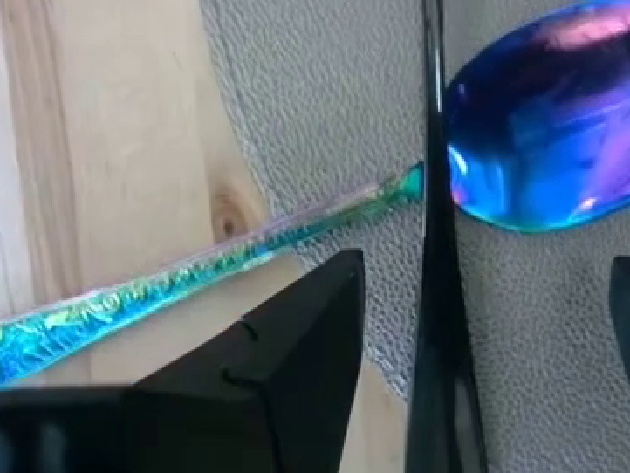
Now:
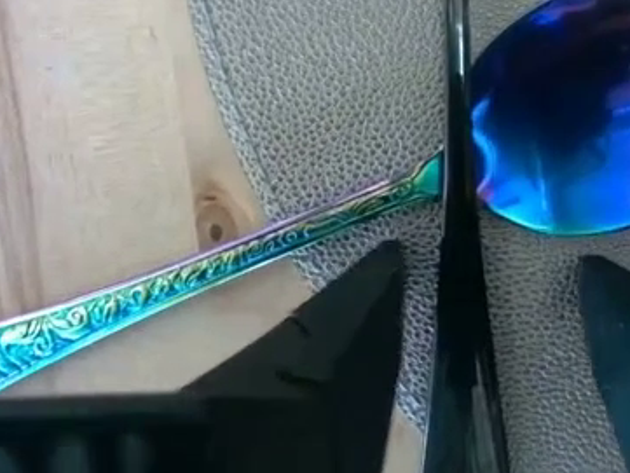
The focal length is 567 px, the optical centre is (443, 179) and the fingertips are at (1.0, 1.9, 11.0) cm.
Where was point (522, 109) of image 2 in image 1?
[487, 123]
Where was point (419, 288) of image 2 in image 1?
[404, 280]
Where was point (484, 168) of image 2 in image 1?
[457, 173]
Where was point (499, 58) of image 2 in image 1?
[468, 81]
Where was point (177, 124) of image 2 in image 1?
[196, 136]
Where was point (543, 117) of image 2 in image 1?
[506, 129]
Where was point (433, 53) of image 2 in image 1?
[414, 77]
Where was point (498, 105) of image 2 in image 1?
[464, 119]
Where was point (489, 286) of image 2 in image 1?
[465, 277]
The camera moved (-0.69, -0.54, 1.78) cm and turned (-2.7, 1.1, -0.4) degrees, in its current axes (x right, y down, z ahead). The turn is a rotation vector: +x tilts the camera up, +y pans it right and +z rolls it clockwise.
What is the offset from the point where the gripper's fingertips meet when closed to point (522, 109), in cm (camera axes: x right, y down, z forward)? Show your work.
Same point in image 1: (487, 123)
Lens distortion: small
Without the rotation = (487, 123) rotated by (2.7, -1.1, 0.4) degrees = (477, 96)
Disparity in x = 477 - 522 = -45 px
Pixels from centre = 477 - 443 = 34 px
Depth = (focal length * move right - pixels from centre * move ahead) / disparity = (567 * (-0.69) - 34 * 1.78) / (-45) = (-391.23 - 60.52) / (-45) = -451.75 / (-45) = 10.0 cm
Right of the camera = (x - centre x) * depth / focal length = (522 - 443) * 10.0 / 567 = 1.4 cm
Down from the camera = (y - centre y) * depth / focal length = (109 - 179) * 10.0 / 567 = -1.2 cm
Offset = (right, down, depth) - fingertips = (1.4, -1.2, 10.0) - (1.0, 1.9, 11.0) = (0.4, -3.1, -1.0) cm
Is that point where the fingertips would close? no
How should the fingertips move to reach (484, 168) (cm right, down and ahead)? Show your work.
Same point in image 1: (457, 173)
Lens distortion: small
Without the rotation = (457, 173) rotated by (2.7, -1.1, 0.4) degrees = (446, 146)
Disparity in x = 446 - 484 = -38 px
Pixels from centre = 446 - 443 = 3 px
Depth = (focal length * move right - pixels from centre * move ahead) / disparity = (567 * (-0.69) - 3 * 1.78) / (-38) = (-391.23 - 5.34) / (-38) = -396.57 / (-38) = 10.4 cm
Right of the camera = (x - centre x) * depth / focal length = (484 - 443) * 10.4 / 567 = 0.8 cm
Down from the camera = (y - centre y) * depth / focal length = (168 - 179) * 10.4 / 567 = -0.2 cm
Offset = (right, down, depth) - fingertips = (0.8, -0.2, 10.4) - (1.0, 1.9, 11.0) = (-0.2, -2.1, -0.6) cm
Is that point where the fingertips would close? no
